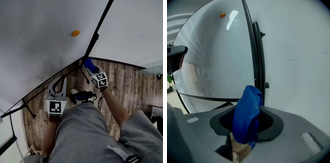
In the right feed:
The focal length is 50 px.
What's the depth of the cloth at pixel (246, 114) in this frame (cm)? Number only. 7
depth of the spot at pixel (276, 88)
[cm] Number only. 18
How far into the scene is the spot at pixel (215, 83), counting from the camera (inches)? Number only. 8
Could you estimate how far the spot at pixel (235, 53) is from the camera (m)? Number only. 0.16
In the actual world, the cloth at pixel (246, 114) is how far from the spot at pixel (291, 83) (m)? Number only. 0.23
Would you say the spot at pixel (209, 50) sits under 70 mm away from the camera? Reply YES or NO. NO
